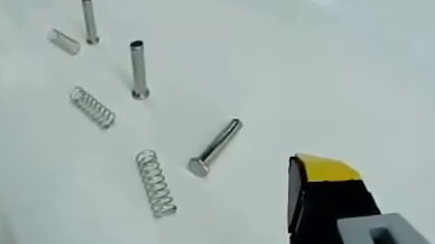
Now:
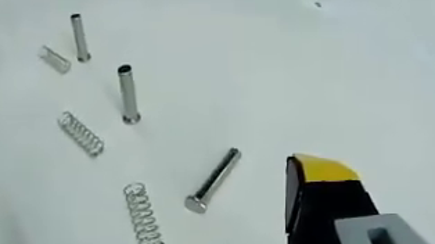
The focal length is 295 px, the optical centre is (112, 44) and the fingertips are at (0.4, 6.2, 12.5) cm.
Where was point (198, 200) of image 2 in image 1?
[202, 162]
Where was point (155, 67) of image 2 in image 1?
[162, 49]
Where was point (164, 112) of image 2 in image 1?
[171, 89]
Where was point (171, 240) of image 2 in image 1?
[180, 206]
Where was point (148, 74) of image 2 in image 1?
[157, 56]
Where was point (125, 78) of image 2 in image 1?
[136, 53]
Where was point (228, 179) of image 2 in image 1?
[230, 146]
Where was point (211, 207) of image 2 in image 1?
[213, 171]
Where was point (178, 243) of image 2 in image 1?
[184, 213]
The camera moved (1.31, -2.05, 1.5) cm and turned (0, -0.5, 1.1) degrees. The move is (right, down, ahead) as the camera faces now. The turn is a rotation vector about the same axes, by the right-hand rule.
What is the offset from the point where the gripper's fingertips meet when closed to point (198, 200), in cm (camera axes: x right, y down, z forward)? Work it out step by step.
In image 1: (202, 162)
Lens distortion: too large to triangulate
Depth by eye ≈ 17.9 cm
Right of the camera ≈ 6.1 cm
Down from the camera ≈ 11.0 cm
Offset = (right, down, depth) - fingertips = (6.1, 11.0, 17.9) - (0.4, 6.2, 12.5) = (5.7, 4.8, 5.4) cm
Would closing now pinch that exact spot? no
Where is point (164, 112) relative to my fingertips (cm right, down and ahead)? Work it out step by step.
In image 1: (171, 89)
Lens distortion: too large to triangulate
Depth by eye ≈ 27.0 cm
Right of the camera ≈ 4.9 cm
Down from the camera ≈ 6.5 cm
Offset = (right, down, depth) - fingertips = (4.9, 6.5, 27.0) - (0.4, 6.2, 12.5) = (4.5, 0.3, 14.5) cm
Would closing now pinch that exact spot? no
